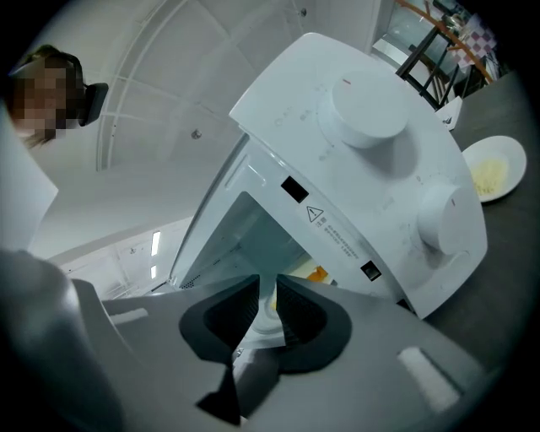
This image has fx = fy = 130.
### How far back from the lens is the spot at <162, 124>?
162.3 centimeters

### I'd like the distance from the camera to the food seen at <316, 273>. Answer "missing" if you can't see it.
17.5 centimeters

